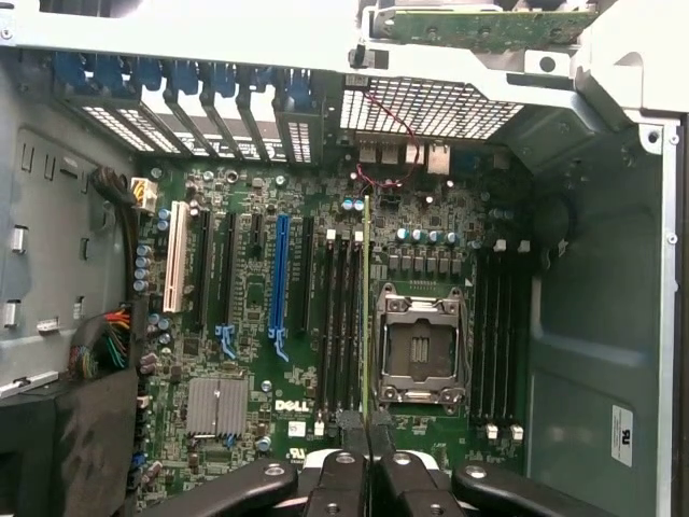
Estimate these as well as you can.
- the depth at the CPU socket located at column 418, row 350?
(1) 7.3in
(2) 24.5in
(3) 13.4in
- (3) 13.4in
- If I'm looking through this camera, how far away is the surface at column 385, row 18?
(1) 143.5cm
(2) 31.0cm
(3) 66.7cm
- (2) 31.0cm
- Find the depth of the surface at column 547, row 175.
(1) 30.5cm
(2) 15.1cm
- (1) 30.5cm
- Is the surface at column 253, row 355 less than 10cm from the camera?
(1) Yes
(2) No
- (2) No
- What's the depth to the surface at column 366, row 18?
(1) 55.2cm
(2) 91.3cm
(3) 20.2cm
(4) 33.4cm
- (4) 33.4cm
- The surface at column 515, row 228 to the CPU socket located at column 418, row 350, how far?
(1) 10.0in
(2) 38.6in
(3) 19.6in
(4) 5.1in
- (4) 5.1in
